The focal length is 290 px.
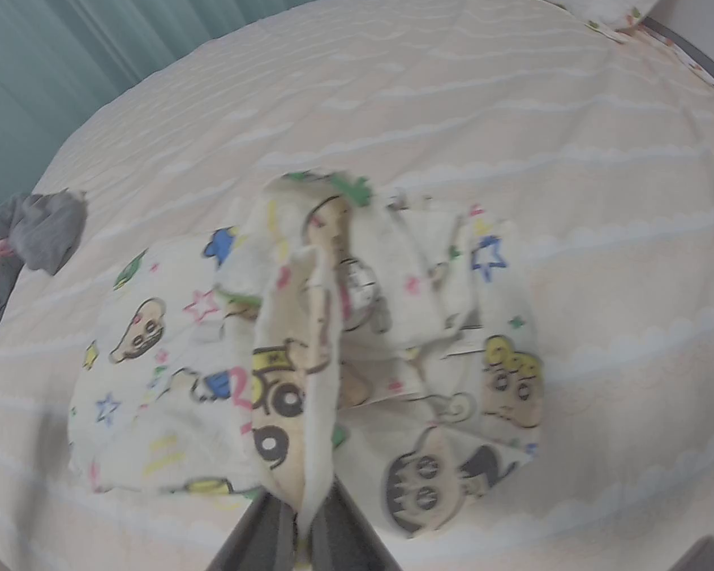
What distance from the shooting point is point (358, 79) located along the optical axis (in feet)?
1.082

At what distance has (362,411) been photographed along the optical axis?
0.417 feet

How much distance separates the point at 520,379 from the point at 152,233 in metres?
0.347

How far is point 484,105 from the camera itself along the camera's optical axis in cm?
26.4

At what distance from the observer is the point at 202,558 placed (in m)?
0.111

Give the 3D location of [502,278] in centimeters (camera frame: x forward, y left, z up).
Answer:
(16.7, -8.5, 0.5)

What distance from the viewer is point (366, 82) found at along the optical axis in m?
0.321

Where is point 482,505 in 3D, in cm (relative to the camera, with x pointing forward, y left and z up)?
(11.6, -6.5, -10.1)

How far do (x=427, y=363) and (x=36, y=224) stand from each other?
603 mm

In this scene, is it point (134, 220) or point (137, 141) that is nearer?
point (134, 220)

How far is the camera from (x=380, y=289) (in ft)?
0.434

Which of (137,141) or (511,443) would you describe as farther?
(137,141)

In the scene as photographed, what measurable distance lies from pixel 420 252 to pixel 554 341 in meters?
0.093

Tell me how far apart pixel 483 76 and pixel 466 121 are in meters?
0.106

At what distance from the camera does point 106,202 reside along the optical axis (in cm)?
35.2

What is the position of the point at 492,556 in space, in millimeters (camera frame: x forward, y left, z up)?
(103, -73, -124)

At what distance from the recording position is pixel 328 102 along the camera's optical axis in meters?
0.313

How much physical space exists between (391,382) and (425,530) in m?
0.066

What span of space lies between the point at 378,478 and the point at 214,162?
0.347m

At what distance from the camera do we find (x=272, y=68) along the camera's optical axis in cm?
43.9

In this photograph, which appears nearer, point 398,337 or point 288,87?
point 398,337

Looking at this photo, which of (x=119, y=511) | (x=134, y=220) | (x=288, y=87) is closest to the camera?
(x=119, y=511)

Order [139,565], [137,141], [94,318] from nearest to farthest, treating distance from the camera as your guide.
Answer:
[139,565] → [94,318] → [137,141]
